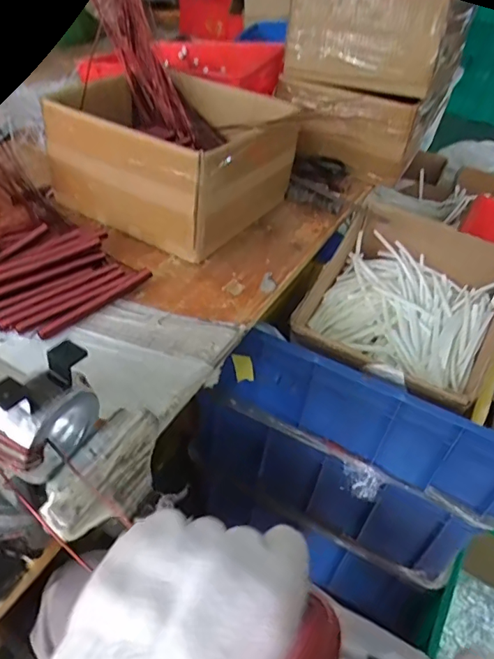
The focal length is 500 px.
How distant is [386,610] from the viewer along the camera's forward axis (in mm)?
1139

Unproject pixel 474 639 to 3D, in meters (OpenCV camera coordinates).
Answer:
(0.545, 0.745, 1.192)

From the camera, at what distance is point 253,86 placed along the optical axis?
104.2 centimetres

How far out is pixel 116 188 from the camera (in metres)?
0.783

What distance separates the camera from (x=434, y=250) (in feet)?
3.222

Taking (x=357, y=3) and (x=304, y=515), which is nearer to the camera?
(x=357, y=3)

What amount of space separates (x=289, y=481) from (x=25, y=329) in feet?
2.078

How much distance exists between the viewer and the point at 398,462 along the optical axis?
2.756 feet

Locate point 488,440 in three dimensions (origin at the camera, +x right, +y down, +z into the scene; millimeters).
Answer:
(345, 158, 708)

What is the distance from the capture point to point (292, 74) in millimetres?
1053

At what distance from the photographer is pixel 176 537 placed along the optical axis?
22.3 centimetres

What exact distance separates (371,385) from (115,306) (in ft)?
1.306

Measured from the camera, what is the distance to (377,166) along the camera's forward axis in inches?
43.60

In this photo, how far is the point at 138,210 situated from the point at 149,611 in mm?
677

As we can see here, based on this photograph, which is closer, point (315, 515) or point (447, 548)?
point (447, 548)

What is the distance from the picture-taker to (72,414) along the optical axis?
0.351 metres

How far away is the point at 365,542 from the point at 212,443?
37.7 centimetres

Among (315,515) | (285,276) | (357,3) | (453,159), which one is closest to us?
(285,276)

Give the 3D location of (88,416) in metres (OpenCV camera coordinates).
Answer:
(-0.112, 0.062, 0.352)

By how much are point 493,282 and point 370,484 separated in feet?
1.503

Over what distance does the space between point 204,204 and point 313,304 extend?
1.311 feet

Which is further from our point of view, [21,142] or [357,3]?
[21,142]

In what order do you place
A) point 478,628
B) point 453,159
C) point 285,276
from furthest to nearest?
point 453,159
point 478,628
point 285,276
